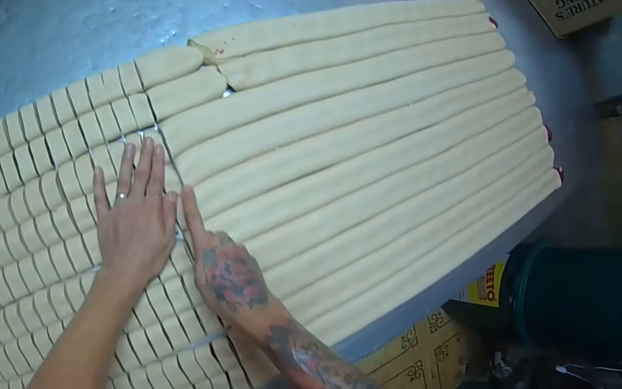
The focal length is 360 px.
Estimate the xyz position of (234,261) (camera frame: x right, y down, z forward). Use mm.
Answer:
(-88, 78, 409)

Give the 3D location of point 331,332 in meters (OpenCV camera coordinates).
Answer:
(0.037, 0.211, 0.535)

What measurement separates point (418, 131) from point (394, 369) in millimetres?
1215

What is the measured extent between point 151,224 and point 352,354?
15.18 inches

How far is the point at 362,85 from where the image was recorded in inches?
23.47

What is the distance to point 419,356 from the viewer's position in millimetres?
1499

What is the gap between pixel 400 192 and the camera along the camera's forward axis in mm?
595

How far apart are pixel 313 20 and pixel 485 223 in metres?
0.501

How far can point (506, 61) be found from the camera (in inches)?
30.49

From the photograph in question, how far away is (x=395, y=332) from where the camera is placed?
1.959 feet

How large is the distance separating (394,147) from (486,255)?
0.312 m

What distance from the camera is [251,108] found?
52.3 cm

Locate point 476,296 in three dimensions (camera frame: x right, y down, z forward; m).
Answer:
(0.703, 0.393, 1.351)

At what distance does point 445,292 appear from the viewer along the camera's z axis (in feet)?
2.088

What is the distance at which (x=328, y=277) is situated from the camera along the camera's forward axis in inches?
21.14

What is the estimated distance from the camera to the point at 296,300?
0.513 metres

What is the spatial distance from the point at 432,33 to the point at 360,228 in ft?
1.459
